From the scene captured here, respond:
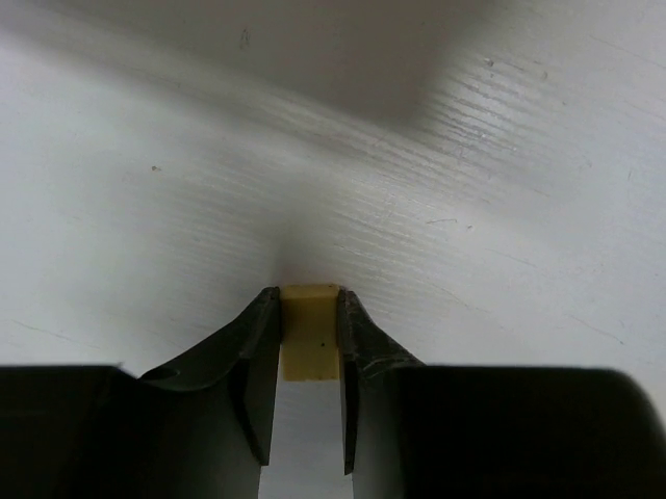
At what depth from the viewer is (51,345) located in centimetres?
15.3

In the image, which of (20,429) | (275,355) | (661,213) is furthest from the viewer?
(661,213)

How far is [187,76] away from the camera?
0.426ft

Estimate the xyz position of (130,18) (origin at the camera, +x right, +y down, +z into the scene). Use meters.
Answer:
(-0.060, -0.073, 0.125)

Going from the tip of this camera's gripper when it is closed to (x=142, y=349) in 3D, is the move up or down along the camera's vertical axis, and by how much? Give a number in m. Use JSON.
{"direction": "down", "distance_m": 0.020}

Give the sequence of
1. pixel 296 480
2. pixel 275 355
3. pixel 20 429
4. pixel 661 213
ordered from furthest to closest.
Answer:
pixel 296 480
pixel 661 213
pixel 275 355
pixel 20 429

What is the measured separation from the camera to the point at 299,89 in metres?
0.13

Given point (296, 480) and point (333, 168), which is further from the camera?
point (296, 480)

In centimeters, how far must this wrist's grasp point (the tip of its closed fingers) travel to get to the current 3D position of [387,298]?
2.8

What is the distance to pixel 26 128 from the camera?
0.13 meters

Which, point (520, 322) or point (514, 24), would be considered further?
point (520, 322)

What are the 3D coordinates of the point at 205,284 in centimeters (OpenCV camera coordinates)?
(-4.3, 1.1, 14.8)

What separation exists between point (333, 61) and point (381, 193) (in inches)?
1.79

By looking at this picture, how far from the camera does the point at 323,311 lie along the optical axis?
0.454ft

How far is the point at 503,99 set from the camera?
134 mm

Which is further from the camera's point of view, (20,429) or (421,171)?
(421,171)

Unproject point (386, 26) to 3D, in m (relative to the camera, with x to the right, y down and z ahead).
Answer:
(0.019, -0.071, 0.127)

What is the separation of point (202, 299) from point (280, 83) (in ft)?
0.26

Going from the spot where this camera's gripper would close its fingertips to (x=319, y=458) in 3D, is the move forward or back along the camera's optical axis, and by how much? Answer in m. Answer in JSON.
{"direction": "forward", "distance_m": 0.019}

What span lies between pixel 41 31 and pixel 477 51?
0.14 meters

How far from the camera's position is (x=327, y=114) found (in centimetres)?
13.4

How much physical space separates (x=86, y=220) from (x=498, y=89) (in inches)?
5.78

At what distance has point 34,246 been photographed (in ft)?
0.47

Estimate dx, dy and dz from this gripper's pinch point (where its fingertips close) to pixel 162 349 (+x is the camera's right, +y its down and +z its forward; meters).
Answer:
(-0.056, 0.020, 0.005)

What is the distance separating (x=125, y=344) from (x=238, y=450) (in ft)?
0.32

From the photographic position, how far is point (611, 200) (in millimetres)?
143

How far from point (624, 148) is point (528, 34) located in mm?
52
